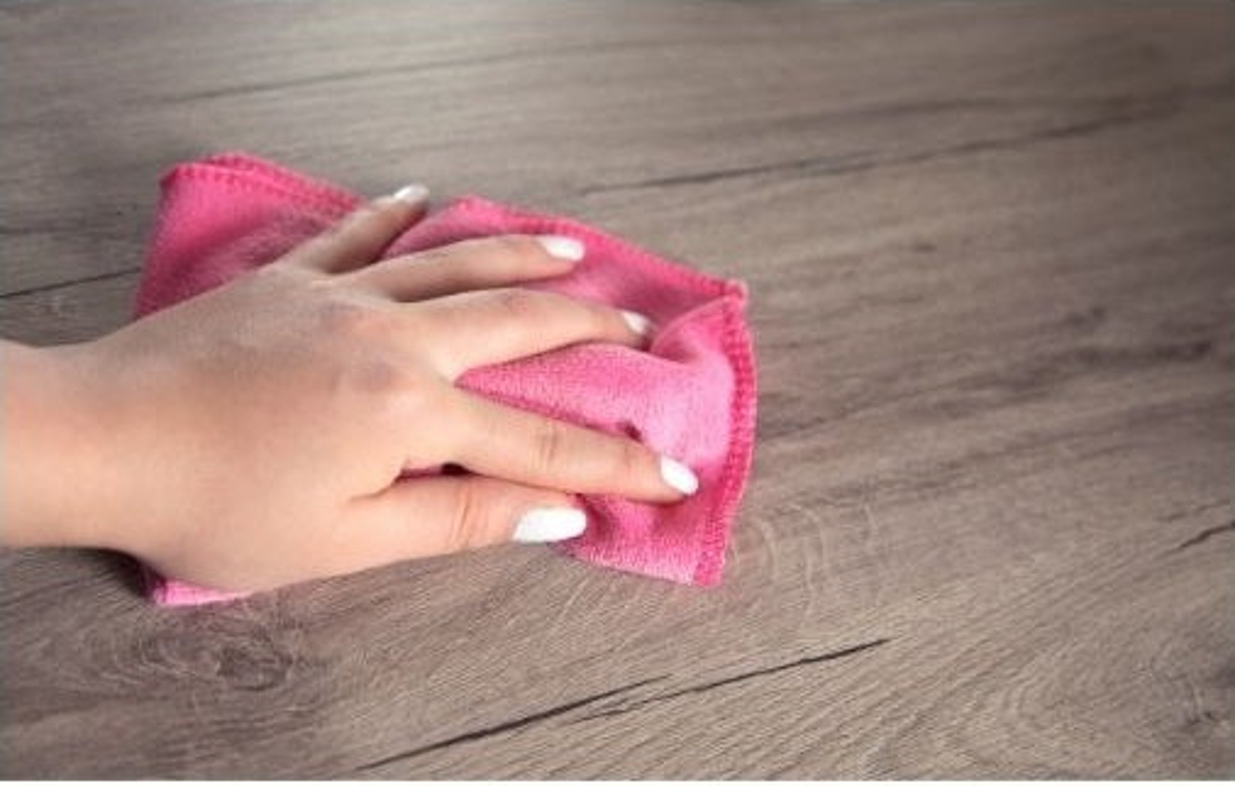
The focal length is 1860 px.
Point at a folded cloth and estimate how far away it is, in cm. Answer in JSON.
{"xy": [552, 384], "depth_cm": 50.9}
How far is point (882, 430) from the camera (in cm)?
55.9
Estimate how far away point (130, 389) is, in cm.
46.5
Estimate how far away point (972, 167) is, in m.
0.640
